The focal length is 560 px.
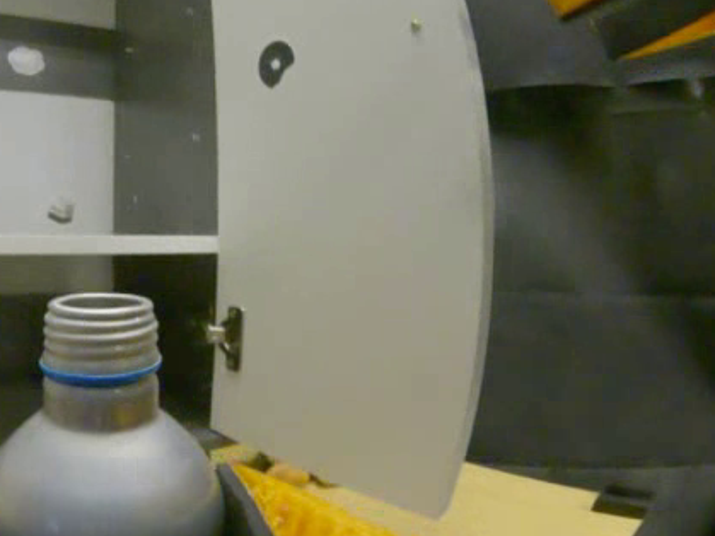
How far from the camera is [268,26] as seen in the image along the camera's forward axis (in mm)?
400

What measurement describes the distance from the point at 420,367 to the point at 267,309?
0.15 m

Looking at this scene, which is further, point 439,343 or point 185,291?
point 185,291

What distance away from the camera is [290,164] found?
1.294ft

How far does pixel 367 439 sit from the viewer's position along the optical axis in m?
0.35

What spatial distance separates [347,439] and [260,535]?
264mm

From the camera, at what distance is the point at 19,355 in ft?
1.72

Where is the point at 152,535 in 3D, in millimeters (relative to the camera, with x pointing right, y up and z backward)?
(-35, -62, -94)

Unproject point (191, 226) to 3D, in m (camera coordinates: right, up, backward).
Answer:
(-0.157, 0.045, -0.502)

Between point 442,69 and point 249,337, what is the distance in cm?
26.8

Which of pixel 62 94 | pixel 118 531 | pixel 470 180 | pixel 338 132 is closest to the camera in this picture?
pixel 118 531

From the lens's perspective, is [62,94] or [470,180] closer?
[470,180]

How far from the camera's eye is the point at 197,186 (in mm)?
494

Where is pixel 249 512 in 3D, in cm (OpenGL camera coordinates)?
(-1.9, -6.4, -11.5)

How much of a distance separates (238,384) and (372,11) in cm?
33.9

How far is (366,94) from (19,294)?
0.45 m

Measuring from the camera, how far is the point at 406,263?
333 millimetres

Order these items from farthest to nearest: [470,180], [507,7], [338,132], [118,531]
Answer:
[507,7]
[338,132]
[470,180]
[118,531]

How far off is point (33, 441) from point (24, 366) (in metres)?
0.54

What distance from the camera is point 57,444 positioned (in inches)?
3.75

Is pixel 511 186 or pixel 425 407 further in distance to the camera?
pixel 511 186

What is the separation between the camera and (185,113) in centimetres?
50.4

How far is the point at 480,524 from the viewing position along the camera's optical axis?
1.742 ft
